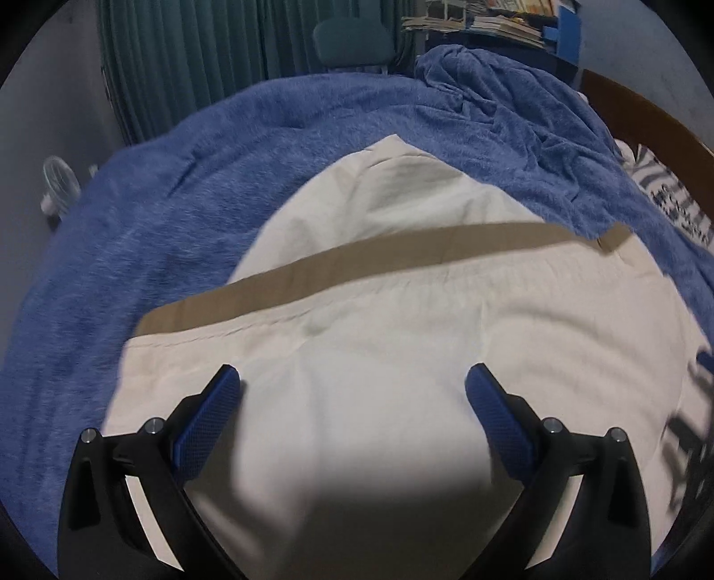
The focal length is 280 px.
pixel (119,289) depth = 8.6 inches
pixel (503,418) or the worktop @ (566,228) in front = not visible
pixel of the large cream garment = (379,358)
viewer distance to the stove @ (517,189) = not found
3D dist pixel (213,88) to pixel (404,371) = 84.3 inches
